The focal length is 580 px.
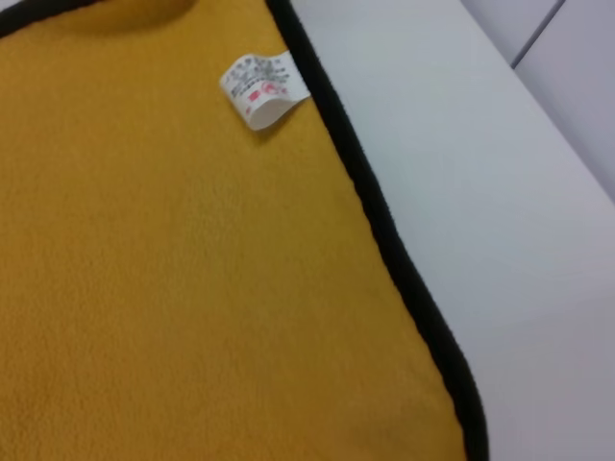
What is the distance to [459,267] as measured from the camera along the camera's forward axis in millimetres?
287

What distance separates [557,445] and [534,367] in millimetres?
35

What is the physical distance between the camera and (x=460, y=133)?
0.352 meters

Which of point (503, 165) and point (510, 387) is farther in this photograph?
point (503, 165)

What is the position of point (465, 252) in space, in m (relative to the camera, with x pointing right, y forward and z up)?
(0.077, 0.295, -0.010)

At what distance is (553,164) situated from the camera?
1.206ft

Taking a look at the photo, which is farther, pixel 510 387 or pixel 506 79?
pixel 506 79

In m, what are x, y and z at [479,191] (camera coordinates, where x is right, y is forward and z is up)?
(0.093, 0.327, 0.023)

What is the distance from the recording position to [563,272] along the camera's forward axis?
0.312m

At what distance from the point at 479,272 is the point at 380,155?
0.266ft

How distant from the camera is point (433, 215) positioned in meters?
0.302

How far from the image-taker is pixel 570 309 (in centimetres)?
29.8

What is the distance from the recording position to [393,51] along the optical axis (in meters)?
0.378

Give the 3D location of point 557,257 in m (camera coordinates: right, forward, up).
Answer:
(0.132, 0.317, -0.014)

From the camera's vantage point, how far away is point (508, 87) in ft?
1.319

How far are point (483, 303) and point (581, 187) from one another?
0.134 metres

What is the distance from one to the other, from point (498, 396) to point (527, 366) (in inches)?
0.98

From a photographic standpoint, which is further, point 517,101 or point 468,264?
point 517,101

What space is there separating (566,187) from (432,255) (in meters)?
0.126

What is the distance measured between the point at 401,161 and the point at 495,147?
75mm

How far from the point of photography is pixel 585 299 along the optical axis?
0.306m
